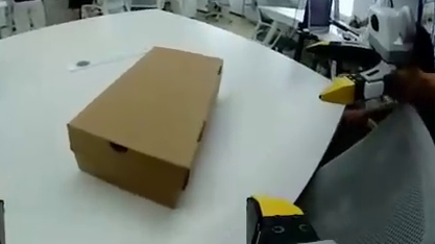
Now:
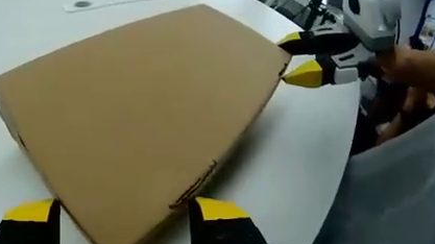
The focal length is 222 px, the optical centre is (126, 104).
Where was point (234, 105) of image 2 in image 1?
[153, 128]
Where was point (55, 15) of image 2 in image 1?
[61, 73]
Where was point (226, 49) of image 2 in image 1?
[165, 92]
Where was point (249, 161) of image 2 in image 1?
[198, 174]
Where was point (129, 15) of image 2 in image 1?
[119, 70]
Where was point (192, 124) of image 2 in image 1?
[119, 140]
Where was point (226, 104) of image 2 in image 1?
[148, 128]
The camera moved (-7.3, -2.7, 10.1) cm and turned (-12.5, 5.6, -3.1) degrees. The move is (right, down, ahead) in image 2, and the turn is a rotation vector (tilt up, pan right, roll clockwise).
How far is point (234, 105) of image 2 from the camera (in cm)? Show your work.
Match in image 1: (153, 128)
Lens distortion: too large to triangulate
Depth by eye ≈ 14.9 cm
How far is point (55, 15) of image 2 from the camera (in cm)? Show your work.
Match in image 1: (61, 73)
Lens distortion: too large to triangulate
Depth by eye ≈ 43.1 cm
